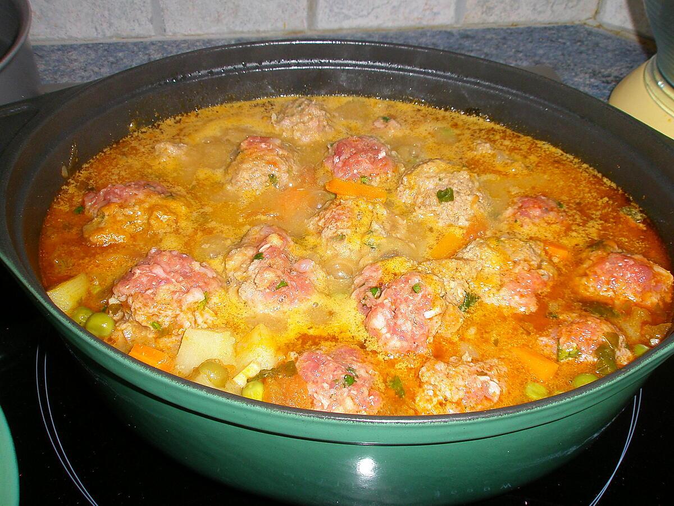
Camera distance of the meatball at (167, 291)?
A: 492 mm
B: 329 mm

B

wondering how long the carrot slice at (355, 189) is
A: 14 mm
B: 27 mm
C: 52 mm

B

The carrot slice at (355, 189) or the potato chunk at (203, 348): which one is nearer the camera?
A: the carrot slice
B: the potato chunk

B

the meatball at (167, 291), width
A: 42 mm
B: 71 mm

A

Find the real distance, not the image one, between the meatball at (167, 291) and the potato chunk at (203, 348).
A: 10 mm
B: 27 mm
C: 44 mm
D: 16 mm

B

